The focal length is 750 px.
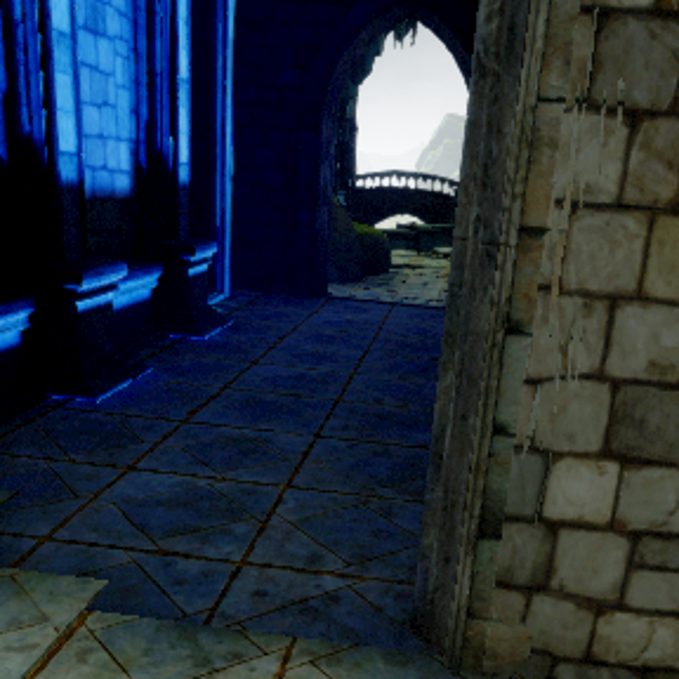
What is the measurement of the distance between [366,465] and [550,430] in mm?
3045

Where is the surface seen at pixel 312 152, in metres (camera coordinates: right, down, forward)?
(-0.42, -3.18, 13.99)

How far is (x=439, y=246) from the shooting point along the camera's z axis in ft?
103

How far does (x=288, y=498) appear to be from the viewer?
209 inches

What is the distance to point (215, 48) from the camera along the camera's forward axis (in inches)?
506

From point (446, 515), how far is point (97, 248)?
21.9 feet

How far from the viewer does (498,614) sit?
11.0 ft

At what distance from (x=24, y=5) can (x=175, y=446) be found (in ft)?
12.9

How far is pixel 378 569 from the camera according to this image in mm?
4362

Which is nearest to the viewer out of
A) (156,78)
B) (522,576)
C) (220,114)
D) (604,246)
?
(604,246)

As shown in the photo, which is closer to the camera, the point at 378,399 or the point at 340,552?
the point at 340,552

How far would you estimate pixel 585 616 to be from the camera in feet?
10.8

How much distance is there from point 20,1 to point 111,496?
4.38 metres

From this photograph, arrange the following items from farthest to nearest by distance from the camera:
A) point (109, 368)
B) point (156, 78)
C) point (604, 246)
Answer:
point (156, 78) → point (109, 368) → point (604, 246)

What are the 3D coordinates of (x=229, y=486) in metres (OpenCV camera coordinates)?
(-0.79, 1.11, 5.46)

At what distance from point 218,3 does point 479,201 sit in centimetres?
1083

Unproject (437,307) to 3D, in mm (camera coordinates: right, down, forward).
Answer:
(1880, -502, 14326)

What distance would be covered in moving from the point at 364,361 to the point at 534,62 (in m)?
6.90

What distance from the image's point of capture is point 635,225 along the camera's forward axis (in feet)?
9.71

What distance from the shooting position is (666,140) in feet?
9.47

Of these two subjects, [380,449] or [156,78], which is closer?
[380,449]

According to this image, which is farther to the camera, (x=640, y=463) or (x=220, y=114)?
(x=220, y=114)

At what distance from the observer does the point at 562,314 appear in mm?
3062
